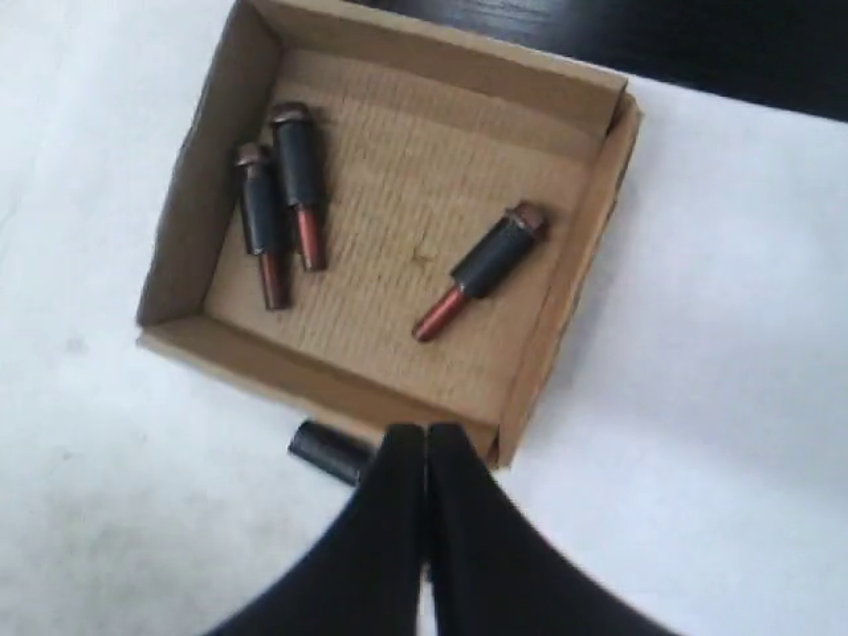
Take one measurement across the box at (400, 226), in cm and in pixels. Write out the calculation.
Actual size ≈ 16.8 cm
Edge pixels: (181, 153), (579, 286)
Apparent size = √((579 - 181)² + (286 - 153)²) = 420 px
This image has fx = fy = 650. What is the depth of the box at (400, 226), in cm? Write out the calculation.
Depth = focal length · actual size / apparent size = 650 · 16.8 / 420 = 26.0 cm
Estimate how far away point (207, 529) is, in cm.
30.9
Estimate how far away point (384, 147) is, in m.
0.290
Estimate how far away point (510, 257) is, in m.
0.269
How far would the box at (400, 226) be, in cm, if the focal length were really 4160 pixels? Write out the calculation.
Depth = focal length · actual size / apparent size = 4160 · 16.8 / 420 = 166.4 cm
